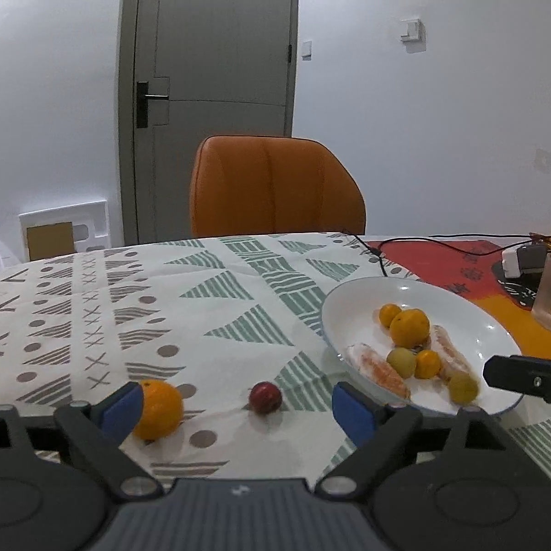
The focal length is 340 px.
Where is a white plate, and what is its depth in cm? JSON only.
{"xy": [467, 311], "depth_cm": 30.6}
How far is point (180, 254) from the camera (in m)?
0.462
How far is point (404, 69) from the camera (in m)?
0.834
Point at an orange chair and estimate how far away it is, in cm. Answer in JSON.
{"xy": [275, 188], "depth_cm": 80.3}
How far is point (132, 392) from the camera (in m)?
0.129
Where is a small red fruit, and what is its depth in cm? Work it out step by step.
Location: (265, 397)
Edges: (248, 406), (280, 390)
Span in pixels = sqrt((280 - 248)**2 + (406 - 390)**2) = 36 px
Physical span ~ 2.5 cm
Distance = focal length * physical span / span in pixels = 340 * 2.5 / 36 = 23.6 cm
